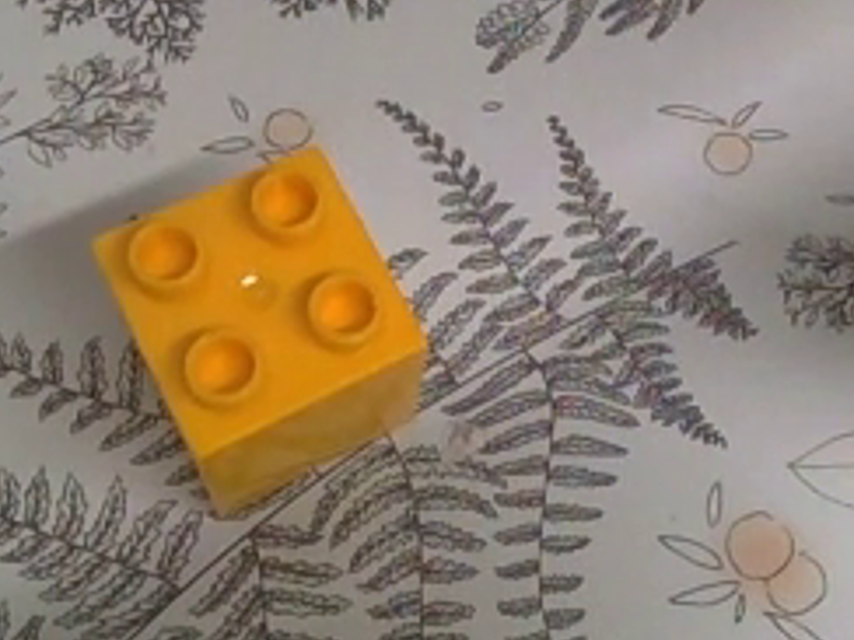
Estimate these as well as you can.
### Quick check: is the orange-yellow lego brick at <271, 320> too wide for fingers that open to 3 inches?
No

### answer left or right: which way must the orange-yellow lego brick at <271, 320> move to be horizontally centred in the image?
Right

